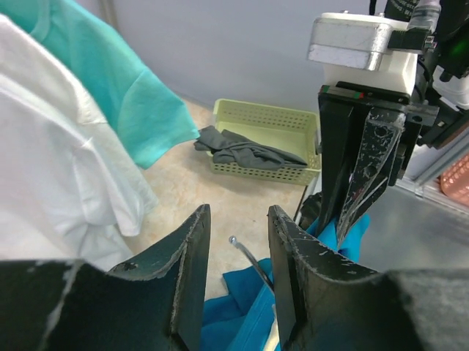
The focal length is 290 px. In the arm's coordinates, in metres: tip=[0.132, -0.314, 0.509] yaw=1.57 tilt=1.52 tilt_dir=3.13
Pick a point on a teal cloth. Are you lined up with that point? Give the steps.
Teal cloth: at (150, 120)
Going straight down, the gripper lands at: (215, 338)
Offset right in the image ≈ -0.118 m
Offset up in the image ≈ 0.246 m
Image right, in the arm's axes = (cos(yaw), sin(yaw)) = (cos(1.57), sin(1.57)) = (0.001, 1.000)
Image up, in the arm's axes = (-sin(yaw), cos(yaw)) = (-1.000, 0.001)
Move = offset right · image right + offset up · image up = -0.118 · (0.001, 1.000) + 0.246 · (-1.000, 0.001) = (-0.246, -0.118) m
New position = tip + move = (0.132, -0.314) + (-0.246, -0.118) = (-0.114, -0.432) m
Length of the move = √((-0.246)² + (-0.118)²) = 0.273 m
Lined up (within 0.02 m)? 0.273 ≥ 0.02, so no
